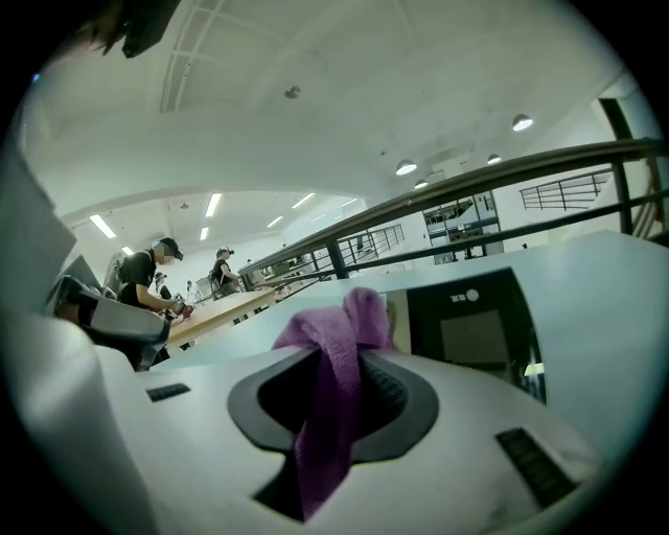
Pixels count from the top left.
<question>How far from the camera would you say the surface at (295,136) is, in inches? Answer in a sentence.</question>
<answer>Relative to the camera, the surface at (295,136) sits at a depth of 90.7 inches.</answer>
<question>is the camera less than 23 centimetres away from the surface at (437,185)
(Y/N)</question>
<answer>N</answer>
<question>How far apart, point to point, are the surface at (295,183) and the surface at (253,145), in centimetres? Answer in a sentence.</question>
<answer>Measured in 3D, the distance from the surface at (295,183) to the surface at (253,145) is 92.0 centimetres.</answer>
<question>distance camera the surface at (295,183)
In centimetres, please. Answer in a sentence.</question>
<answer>Relative to the camera, the surface at (295,183) sits at a depth of 254.7 centimetres.</answer>
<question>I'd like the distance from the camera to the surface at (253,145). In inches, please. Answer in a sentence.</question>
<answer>The surface at (253,145) has a depth from the camera of 74.5 inches.</answer>
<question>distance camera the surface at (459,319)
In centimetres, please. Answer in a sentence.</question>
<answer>Along the camera's viewing axis, the surface at (459,319) is 9.3 centimetres out.</answer>
